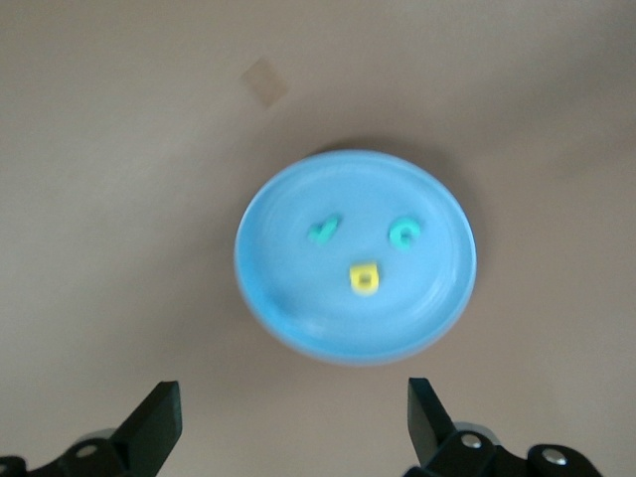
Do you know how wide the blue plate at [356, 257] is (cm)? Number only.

19.5

